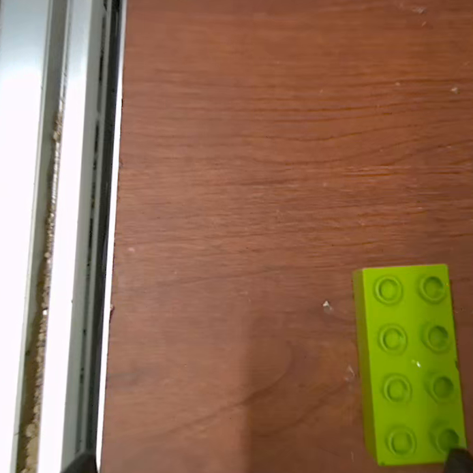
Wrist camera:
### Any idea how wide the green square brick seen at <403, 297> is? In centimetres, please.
3.4 centimetres

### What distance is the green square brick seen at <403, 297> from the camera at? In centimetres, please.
16.4 centimetres

